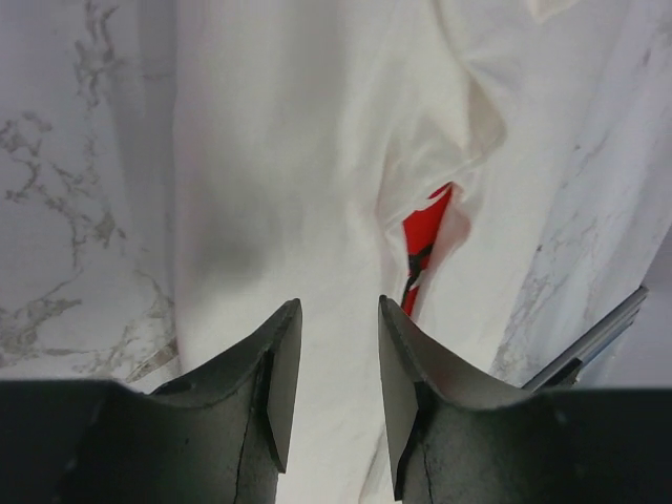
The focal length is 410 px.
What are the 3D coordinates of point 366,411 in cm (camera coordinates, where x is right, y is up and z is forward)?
(1.7, -10.7, 28.0)

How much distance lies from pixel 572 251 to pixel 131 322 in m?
0.367

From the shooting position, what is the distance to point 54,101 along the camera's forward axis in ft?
0.336

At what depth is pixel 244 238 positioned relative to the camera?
0.155m

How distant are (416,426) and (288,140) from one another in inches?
4.27

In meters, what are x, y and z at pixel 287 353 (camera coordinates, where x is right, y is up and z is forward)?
(-0.014, -0.026, 0.108)

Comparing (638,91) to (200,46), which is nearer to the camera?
(200,46)

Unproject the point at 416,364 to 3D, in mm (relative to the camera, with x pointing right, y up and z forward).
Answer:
(15, -23, 85)

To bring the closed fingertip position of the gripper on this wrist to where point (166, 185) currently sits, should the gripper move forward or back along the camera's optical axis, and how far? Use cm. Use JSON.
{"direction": "back", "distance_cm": 2.0}

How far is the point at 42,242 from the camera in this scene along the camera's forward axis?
0.116 meters

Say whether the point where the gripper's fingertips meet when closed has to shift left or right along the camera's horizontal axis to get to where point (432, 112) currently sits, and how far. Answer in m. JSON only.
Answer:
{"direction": "right", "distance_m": 0.041}

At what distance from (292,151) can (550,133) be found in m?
0.182

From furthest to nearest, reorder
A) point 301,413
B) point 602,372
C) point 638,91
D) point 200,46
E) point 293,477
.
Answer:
point 602,372 → point 638,91 → point 293,477 → point 301,413 → point 200,46

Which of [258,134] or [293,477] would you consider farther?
[293,477]

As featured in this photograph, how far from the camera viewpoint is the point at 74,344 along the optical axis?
0.444ft

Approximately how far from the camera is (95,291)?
0.131m

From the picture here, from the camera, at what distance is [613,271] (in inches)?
19.28

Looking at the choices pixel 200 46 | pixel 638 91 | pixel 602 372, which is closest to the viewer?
pixel 200 46

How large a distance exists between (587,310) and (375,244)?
42.1 centimetres

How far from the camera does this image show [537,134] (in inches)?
9.56

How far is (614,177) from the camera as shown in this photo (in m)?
0.350

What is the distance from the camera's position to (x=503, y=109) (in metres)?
0.209

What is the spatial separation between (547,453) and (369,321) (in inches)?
7.79

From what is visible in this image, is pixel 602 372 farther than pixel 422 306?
Yes

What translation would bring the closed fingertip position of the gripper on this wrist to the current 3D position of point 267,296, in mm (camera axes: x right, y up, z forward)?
(-30, 0, 27)

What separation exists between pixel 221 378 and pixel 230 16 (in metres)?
0.100

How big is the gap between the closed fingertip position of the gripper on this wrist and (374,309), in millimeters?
82
